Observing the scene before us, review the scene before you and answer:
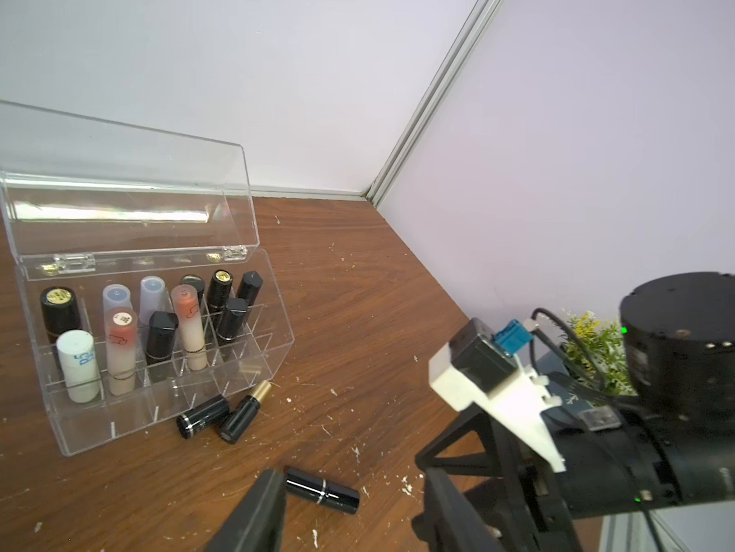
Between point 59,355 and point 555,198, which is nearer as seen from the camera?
point 59,355

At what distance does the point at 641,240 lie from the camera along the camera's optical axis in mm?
496

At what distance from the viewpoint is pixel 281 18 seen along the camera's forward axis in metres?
0.427

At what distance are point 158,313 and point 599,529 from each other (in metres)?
0.621

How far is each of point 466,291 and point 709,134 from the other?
386mm

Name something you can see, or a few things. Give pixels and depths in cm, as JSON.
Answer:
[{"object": "lone black lipstick", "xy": [321, 491], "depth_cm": 26.7}, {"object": "organizer", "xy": [244, 382], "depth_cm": 30.0}]

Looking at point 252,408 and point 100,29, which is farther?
point 100,29

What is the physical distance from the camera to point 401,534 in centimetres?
29.4

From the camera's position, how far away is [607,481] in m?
0.175

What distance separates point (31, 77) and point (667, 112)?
30.26 inches

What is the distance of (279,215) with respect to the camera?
537 mm

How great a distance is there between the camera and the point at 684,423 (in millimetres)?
163

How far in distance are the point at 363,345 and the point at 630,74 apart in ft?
1.718

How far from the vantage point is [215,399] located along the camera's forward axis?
0.275 meters

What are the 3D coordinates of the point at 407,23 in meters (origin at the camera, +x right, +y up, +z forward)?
(0.062, 0.384, 0.545)

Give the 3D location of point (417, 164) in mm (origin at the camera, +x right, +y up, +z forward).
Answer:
(107, 223, 707)

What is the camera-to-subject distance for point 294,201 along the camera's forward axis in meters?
0.593

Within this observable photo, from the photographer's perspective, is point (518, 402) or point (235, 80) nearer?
point (518, 402)
